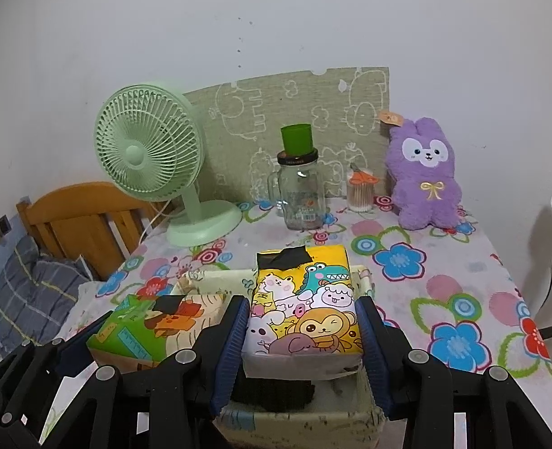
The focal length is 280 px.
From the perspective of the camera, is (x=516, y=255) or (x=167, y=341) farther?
(x=516, y=255)

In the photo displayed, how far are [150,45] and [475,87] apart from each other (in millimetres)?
730

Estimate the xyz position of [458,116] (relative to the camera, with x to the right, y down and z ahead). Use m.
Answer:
(0.375, -0.232, 0.459)

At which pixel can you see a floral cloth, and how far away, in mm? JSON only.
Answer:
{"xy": [439, 285], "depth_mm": 327}

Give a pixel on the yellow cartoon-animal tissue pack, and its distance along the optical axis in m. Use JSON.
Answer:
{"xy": [304, 312], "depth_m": 0.112}

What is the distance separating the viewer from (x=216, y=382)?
0.229ft

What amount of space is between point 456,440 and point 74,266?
114.8 cm

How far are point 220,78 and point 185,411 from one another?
0.61 metres

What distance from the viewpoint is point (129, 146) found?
1.278 ft

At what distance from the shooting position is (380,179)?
57.4 cm

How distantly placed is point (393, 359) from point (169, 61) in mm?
682

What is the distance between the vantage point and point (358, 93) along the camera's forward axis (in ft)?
1.62

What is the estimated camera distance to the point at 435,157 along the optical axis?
42.6cm

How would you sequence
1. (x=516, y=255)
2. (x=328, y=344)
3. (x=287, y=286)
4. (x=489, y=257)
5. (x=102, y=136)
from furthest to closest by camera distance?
1. (x=516, y=255)
2. (x=102, y=136)
3. (x=489, y=257)
4. (x=287, y=286)
5. (x=328, y=344)

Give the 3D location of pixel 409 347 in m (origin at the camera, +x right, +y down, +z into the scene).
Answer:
(0.042, 0.039, 0.075)

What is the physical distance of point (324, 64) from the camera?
47.9 centimetres

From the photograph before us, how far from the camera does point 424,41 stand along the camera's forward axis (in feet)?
1.32

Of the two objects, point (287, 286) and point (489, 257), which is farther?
point (489, 257)

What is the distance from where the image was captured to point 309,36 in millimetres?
454
